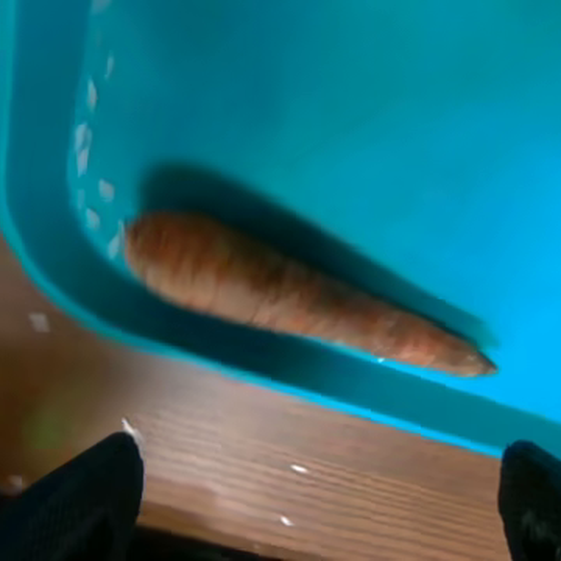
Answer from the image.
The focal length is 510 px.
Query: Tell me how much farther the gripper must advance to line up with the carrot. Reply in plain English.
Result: Roughly 5.7 cm ahead of the tips.
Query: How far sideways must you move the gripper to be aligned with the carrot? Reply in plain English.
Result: Roughly 0.9 cm to the left.
